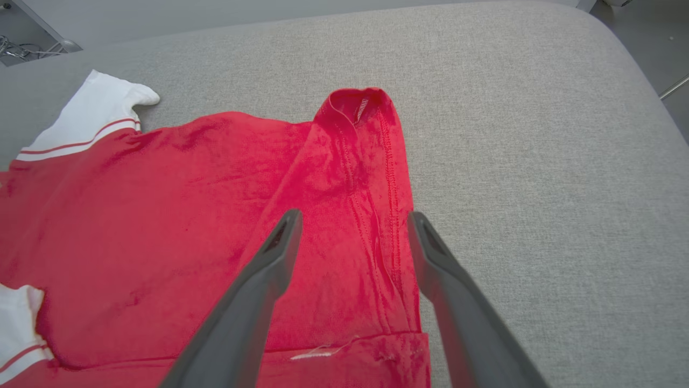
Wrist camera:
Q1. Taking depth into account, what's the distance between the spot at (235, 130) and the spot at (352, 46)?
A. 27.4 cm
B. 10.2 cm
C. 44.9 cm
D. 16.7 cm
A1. D. 16.7 cm

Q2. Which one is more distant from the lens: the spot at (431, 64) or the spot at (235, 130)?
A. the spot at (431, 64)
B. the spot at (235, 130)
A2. A. the spot at (431, 64)

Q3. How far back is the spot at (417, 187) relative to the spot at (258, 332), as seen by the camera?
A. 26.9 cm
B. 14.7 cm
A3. B. 14.7 cm

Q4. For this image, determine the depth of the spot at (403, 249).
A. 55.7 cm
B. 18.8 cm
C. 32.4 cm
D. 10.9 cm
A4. B. 18.8 cm

